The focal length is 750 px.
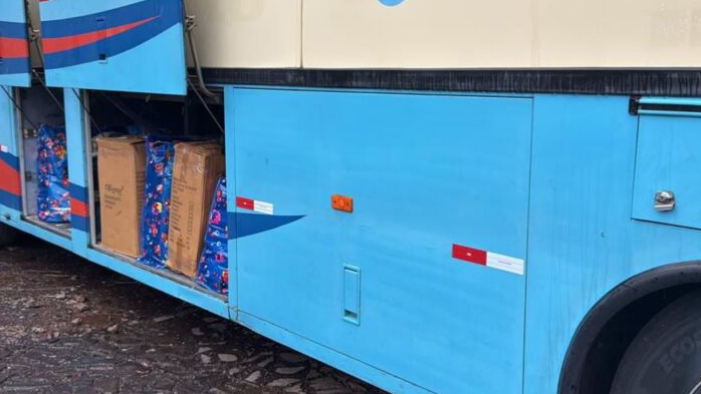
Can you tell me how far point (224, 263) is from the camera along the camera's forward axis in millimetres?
4211

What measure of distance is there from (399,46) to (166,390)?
2.32 meters

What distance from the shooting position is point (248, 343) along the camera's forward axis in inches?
187

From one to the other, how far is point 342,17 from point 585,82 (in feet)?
3.93

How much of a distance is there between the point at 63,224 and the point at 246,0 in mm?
3156

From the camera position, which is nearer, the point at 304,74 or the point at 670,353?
the point at 670,353

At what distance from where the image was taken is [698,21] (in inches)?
82.8

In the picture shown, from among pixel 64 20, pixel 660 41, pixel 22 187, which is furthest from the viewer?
pixel 22 187

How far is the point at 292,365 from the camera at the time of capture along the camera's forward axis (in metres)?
4.42

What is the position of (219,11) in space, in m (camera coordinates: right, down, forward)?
(-0.68, -0.96, 3.84)

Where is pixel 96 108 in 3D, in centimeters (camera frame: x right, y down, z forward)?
(-176, -61, 518)

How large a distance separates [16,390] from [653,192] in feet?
11.4

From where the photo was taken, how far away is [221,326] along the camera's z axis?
506cm

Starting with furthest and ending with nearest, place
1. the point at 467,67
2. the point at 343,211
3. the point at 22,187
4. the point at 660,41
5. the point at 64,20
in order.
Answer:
the point at 22,187 → the point at 64,20 → the point at 343,211 → the point at 467,67 → the point at 660,41

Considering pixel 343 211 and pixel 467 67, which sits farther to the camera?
pixel 343 211

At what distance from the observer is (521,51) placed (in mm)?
2532

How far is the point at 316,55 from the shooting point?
3310 millimetres

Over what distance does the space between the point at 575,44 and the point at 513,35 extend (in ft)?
0.81

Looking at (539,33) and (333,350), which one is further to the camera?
(333,350)

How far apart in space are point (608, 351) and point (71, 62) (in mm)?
3695

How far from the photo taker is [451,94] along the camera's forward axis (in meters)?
2.78

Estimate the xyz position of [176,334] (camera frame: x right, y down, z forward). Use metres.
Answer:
(-1.14, 0.90, 4.94)

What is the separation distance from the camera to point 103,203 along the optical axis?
5.10m
